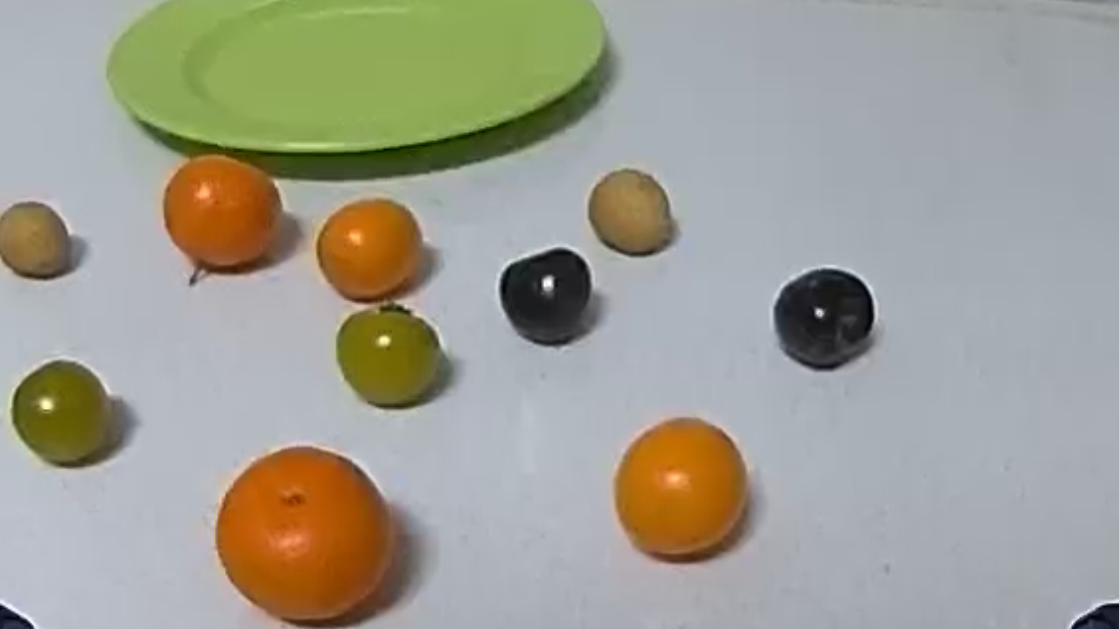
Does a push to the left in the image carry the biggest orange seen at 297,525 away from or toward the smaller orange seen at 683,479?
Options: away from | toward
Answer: away from
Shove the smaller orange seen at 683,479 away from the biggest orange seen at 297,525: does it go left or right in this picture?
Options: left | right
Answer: right
